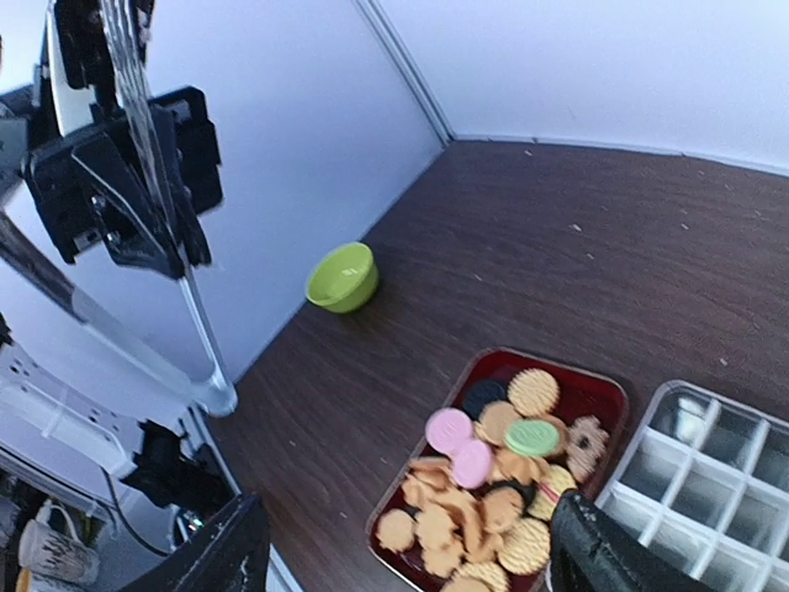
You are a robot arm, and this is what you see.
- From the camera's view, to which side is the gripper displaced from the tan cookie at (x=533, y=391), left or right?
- Left
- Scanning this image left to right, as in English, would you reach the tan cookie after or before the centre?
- After
